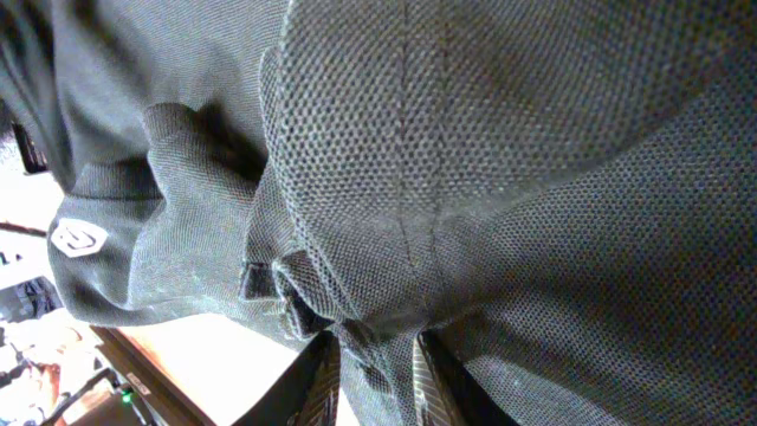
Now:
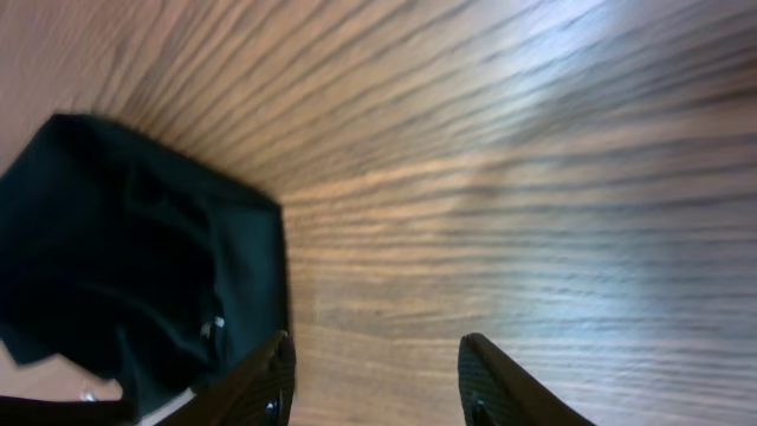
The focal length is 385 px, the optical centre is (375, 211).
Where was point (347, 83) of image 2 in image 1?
out of view
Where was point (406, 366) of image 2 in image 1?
out of view
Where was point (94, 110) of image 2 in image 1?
out of view
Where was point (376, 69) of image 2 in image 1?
out of view
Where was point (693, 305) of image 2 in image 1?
out of view
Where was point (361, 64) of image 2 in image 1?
out of view
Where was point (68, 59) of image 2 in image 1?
out of view
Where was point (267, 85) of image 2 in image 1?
out of view
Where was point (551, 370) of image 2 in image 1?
out of view
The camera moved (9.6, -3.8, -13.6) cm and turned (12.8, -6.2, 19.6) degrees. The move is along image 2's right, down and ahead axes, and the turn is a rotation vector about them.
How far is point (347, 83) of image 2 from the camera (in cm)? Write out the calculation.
In image 1: out of view, so can't triangulate
Depth by eye ≈ 15.9 cm
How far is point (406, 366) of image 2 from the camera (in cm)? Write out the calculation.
In image 1: out of view, so can't triangulate
Depth by eye ≈ 21.2 cm
